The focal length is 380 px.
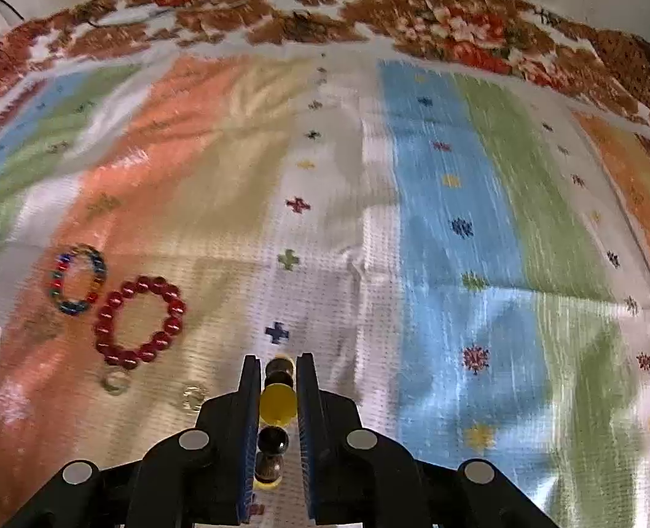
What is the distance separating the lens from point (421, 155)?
369 mm

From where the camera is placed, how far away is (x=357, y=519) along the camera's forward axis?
64mm

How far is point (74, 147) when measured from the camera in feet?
1.253

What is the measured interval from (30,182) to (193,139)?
21.0 cm

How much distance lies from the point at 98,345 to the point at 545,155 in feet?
1.687

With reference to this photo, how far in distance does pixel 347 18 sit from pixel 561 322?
630 mm

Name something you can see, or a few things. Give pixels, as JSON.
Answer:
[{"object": "black-and-yellow bead bracelet", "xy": [279, 404]}]

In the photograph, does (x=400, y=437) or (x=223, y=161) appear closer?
(x=400, y=437)

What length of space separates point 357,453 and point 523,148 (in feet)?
1.487

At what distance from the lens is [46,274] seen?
266 millimetres

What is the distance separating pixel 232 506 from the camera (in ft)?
0.190

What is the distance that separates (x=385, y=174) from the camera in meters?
0.341

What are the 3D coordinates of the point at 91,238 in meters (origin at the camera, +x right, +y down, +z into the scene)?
(-0.208, -0.025, 0.292)

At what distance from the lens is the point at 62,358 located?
0.727ft

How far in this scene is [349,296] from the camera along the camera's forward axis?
0.267m

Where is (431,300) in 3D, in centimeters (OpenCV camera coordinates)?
(7.8, 2.6, 26.8)

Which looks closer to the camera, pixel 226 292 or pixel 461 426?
pixel 461 426

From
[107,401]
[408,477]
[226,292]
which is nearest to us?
[408,477]
